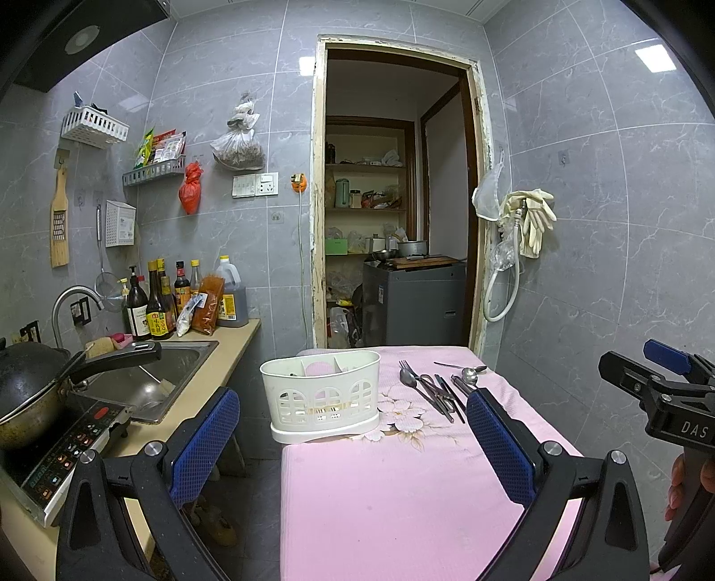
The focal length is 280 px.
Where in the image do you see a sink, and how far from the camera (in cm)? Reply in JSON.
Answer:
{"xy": [148, 380], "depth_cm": 65.2}

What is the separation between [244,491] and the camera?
989 mm

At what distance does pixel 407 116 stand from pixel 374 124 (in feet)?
1.03

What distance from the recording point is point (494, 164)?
0.95m

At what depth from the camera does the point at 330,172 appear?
6.952 feet

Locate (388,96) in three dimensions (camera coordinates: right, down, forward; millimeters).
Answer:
(301, -1879, 1847)

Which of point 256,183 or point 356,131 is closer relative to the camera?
point 256,183

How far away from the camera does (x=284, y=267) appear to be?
97.7cm

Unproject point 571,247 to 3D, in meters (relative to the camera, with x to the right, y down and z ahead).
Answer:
(0.742, -0.218, 0.701)

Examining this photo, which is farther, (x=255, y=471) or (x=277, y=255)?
(x=255, y=471)

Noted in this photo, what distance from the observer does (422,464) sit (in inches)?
13.98

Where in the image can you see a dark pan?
(36,385)

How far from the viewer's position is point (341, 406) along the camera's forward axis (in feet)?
1.32

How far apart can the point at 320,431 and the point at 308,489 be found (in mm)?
106

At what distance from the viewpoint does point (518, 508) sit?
0.796ft

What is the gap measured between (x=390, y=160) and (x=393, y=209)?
1.452 ft

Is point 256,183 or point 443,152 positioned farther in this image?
point 443,152

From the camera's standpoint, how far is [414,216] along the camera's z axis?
216.5 cm

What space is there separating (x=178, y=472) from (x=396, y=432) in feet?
1.39
